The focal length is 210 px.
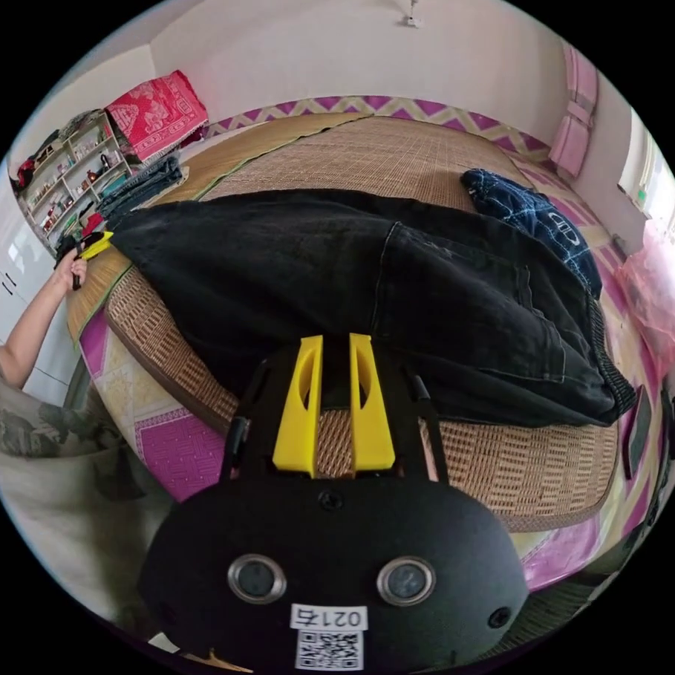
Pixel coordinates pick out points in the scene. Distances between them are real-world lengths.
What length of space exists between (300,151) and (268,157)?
12.5cm

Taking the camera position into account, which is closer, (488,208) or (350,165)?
(488,208)

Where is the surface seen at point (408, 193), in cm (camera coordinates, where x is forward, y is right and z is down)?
(37.7, 15.4, -31.1)

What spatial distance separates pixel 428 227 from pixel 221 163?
94.8 cm

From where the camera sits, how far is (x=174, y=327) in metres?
0.263

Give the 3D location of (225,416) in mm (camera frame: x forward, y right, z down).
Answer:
(201, -122, 86)

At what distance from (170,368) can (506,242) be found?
520 millimetres

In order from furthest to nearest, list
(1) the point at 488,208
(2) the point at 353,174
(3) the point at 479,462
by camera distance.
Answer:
(2) the point at 353,174 → (1) the point at 488,208 → (3) the point at 479,462

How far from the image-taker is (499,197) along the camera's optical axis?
285 mm

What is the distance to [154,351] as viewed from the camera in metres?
0.246

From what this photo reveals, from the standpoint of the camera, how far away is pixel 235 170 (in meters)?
0.555

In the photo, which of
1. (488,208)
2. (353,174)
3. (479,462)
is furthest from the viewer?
(353,174)

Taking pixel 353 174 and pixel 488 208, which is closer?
pixel 488 208

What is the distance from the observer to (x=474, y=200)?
1.140 feet

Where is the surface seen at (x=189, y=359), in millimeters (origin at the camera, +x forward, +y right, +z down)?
(235, -194, 29)

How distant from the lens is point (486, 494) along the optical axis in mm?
142

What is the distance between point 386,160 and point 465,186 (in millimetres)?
261

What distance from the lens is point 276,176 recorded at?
0.471 metres

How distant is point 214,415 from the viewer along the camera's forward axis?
20.3 cm

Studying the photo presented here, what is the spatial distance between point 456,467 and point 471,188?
1.815 ft

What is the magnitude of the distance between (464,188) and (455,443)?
574mm

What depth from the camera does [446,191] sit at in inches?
15.34
